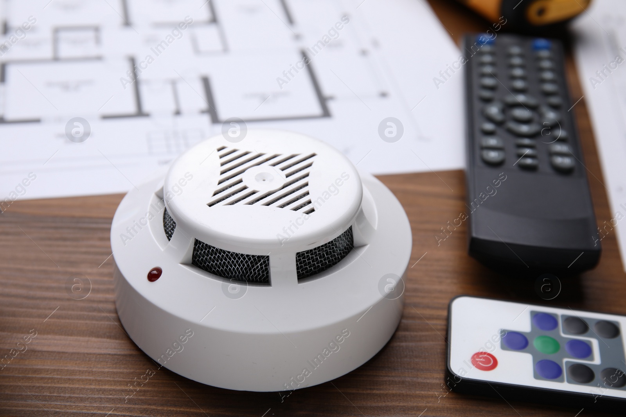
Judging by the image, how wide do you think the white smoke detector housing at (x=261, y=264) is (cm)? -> The true width of the white smoke detector housing at (x=261, y=264) is 10.0 centimetres.
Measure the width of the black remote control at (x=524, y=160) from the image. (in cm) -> The width of the black remote control at (x=524, y=160) is 5.2 centimetres.
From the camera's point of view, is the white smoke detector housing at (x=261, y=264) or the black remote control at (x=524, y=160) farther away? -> Of the black remote control at (x=524, y=160) and the white smoke detector housing at (x=261, y=264), the one farther from the camera is the black remote control.
